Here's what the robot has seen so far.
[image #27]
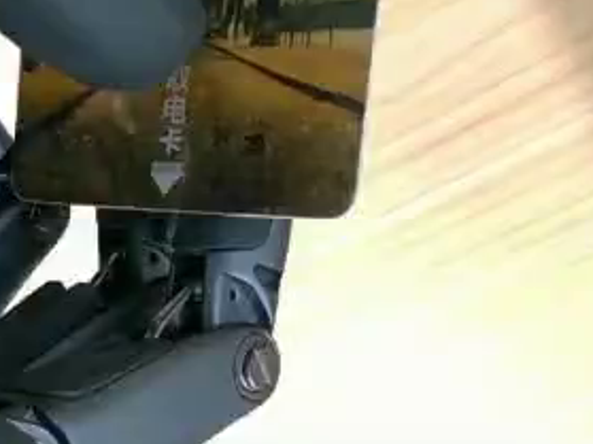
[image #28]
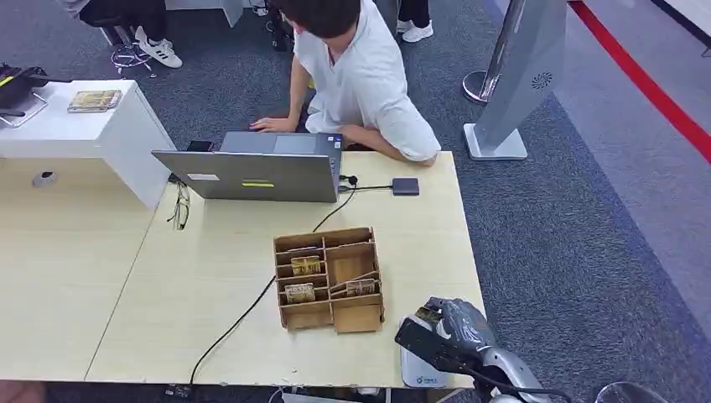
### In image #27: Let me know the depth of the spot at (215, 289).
around 13.5 centimeters

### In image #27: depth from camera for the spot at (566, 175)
around 25.9 centimeters

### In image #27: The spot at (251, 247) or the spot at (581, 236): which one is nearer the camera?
the spot at (251, 247)

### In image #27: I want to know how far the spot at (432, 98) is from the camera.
around 23.6 centimeters

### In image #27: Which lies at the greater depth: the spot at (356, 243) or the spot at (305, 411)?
the spot at (305, 411)

